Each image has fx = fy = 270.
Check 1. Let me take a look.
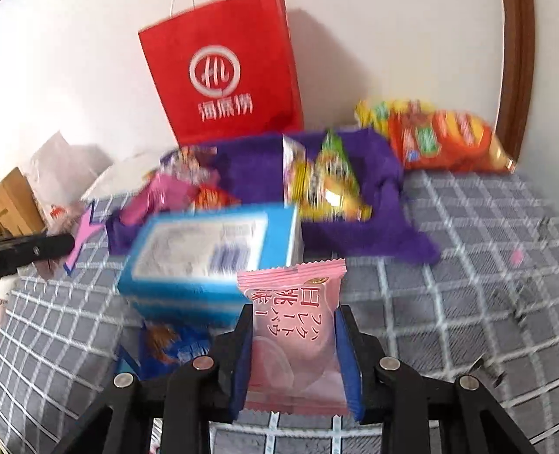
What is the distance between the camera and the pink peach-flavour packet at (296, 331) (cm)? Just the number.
11
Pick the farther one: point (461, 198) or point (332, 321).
point (461, 198)
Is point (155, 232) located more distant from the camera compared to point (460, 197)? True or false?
False
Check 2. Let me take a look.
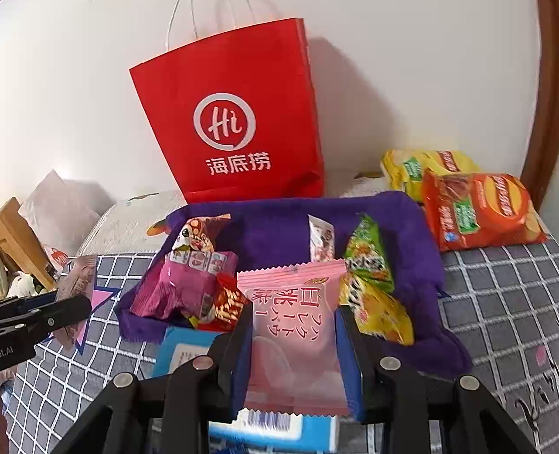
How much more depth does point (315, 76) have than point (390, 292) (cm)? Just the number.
11
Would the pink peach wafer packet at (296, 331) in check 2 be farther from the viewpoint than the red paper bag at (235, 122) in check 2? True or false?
False
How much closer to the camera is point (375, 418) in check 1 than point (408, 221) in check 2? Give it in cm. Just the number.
24
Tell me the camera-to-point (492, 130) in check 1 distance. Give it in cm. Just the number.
29
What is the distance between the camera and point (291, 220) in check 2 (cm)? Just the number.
37
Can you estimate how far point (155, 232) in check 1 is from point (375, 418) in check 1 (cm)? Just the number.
23
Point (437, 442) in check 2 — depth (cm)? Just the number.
14
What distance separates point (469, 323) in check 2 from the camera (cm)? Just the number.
21
